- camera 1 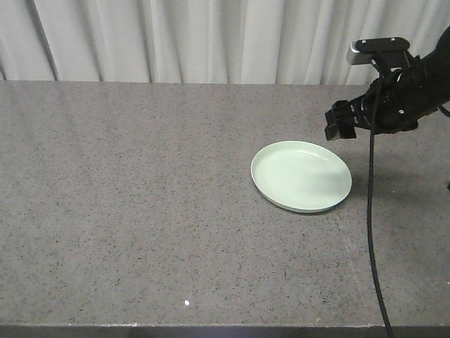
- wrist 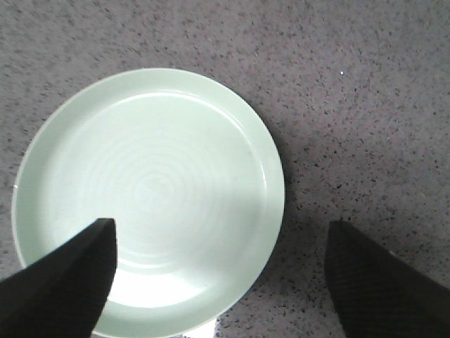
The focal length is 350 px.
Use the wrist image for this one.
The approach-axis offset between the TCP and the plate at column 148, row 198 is 13 cm.
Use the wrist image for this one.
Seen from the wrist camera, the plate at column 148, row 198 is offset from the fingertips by 6 cm to the left.
